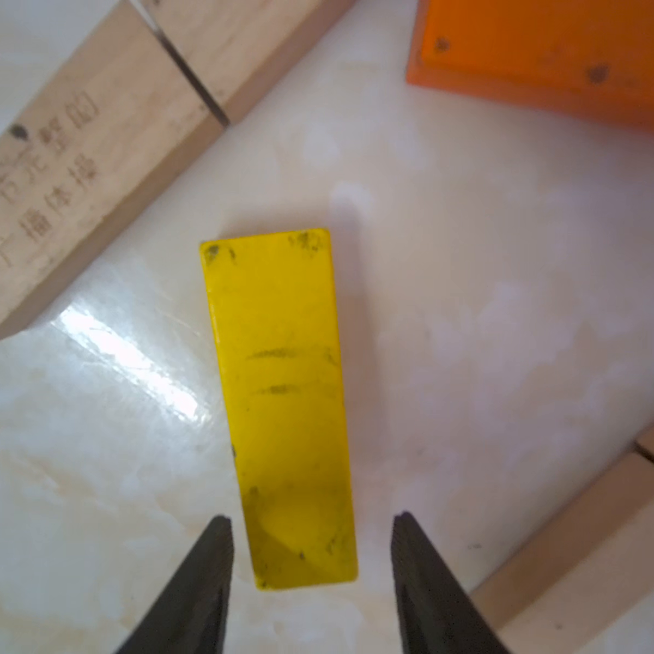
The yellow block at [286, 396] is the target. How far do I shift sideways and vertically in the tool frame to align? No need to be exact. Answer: Left 1 centimetre, up 4 centimetres
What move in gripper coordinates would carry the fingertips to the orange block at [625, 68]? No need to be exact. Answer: Right 6 centimetres, up 10 centimetres and forward 3 centimetres
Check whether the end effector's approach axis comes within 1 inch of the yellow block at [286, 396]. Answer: No
